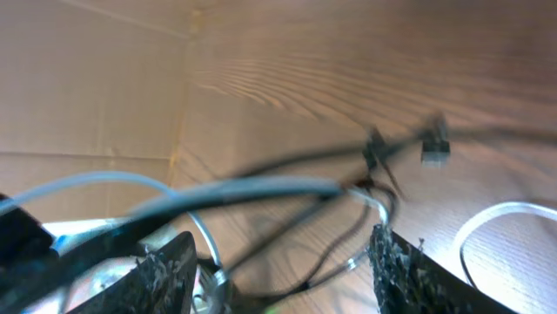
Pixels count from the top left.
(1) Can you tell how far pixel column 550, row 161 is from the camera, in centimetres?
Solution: 21.7 centimetres.
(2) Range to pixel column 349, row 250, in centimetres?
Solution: 36.0 centimetres.
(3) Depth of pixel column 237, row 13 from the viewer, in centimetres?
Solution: 64.1 centimetres.
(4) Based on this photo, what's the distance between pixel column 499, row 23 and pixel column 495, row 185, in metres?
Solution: 0.143 metres.
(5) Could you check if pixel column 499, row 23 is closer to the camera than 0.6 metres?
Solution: Yes.
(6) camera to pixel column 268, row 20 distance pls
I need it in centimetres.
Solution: 53.9 centimetres.
